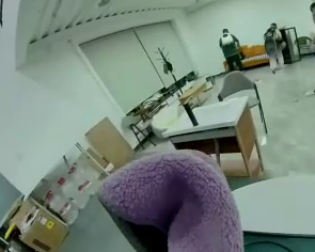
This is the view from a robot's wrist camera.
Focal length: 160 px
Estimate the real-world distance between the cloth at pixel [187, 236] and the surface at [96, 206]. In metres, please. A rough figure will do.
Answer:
2.4
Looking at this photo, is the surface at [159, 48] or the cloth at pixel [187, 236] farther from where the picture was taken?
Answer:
surface at [159, 48]
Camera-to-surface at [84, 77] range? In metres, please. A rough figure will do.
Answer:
3.4
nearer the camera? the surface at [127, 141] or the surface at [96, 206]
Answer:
surface at [96, 206]
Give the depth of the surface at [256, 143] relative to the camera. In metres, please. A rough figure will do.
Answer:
1.2
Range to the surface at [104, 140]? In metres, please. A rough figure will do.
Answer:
3.3
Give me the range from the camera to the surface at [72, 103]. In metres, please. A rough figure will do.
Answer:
3.1
